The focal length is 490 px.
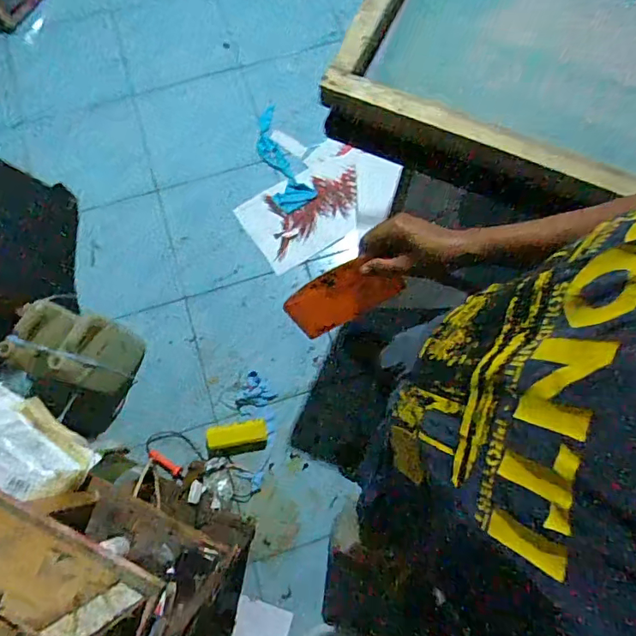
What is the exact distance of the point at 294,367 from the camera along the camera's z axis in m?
1.452

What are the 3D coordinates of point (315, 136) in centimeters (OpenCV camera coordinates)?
(-1.0, -57.9, 156.3)

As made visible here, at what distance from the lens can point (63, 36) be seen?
1325 millimetres

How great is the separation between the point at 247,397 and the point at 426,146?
90.0 cm

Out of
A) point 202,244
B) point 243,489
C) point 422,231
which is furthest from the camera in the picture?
point 202,244

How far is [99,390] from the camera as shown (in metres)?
1.333

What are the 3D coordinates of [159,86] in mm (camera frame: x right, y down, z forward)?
(-462, -678, 1431)

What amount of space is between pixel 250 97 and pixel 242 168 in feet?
0.702

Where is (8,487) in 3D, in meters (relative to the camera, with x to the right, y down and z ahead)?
(-0.585, 0.320, 0.925)

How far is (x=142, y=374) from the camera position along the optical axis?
4.661 feet

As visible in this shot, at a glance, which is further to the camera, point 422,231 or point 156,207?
point 156,207

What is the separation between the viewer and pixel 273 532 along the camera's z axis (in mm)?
1329

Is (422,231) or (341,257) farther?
(341,257)

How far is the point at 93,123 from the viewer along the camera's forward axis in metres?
1.435

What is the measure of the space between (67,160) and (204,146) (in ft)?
1.328

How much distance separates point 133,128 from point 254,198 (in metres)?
0.410

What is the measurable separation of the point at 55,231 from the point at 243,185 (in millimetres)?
574

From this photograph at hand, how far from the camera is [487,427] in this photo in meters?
0.310

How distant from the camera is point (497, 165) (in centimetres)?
76.9

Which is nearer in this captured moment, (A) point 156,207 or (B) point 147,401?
(B) point 147,401

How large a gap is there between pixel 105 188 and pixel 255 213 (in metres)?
0.475

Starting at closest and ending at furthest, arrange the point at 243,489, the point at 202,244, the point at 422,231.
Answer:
1. the point at 422,231
2. the point at 243,489
3. the point at 202,244

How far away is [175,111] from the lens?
4.837 feet
